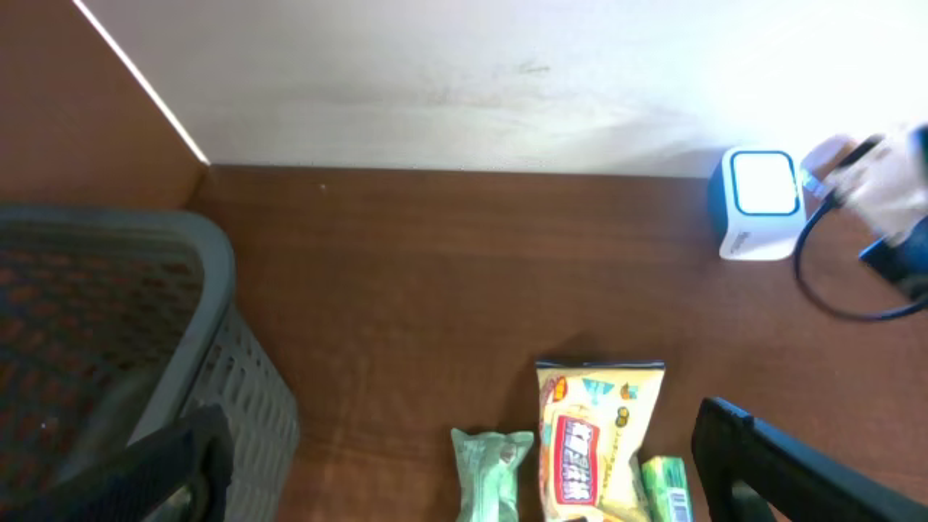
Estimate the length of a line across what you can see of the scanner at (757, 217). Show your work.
Actual span: about 14.2 cm
Edges: (757, 147), (757, 260)
Apparent span = 260 - 147 = 113 px
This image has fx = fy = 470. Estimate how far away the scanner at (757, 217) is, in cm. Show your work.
Depth = focal length * actual span / apparent span = 470 * 14.2 / 113 = 59.1 cm
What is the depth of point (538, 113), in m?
0.629
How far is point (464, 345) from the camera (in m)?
0.564
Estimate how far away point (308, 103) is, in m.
0.661
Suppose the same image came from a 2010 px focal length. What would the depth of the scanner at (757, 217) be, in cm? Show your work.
Depth = focal length * actual span / apparent span = 2010 * 14.2 / 113 = 252.6 cm
